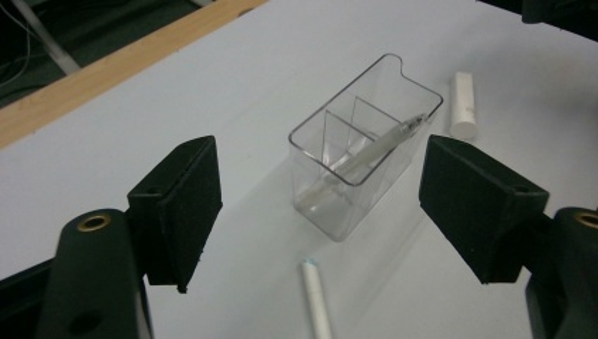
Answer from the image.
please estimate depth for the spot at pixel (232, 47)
The camera is 439 millimetres from the spot at pixel (232, 47).
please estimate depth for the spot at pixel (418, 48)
The camera is 427 millimetres from the spot at pixel (418, 48).
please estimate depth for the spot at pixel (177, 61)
The camera is 424 millimetres from the spot at pixel (177, 61).
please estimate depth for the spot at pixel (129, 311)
The camera is 49 millimetres from the spot at pixel (129, 311).
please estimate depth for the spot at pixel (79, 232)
The camera is 66 millimetres from the spot at pixel (79, 232).
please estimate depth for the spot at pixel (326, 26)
The camera is 462 millimetres from the spot at pixel (326, 26).
